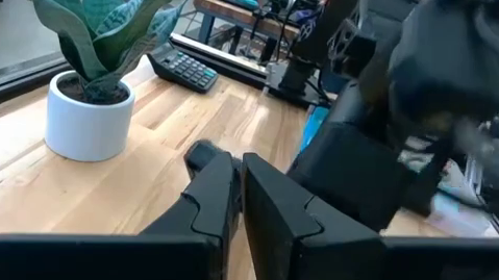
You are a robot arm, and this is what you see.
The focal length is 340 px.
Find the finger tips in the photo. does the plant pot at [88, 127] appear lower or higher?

Higher.

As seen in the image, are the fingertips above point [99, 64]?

No.

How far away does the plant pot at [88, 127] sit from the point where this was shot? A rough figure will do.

37 cm.

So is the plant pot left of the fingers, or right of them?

Left.

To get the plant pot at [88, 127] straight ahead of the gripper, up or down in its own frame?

Down.

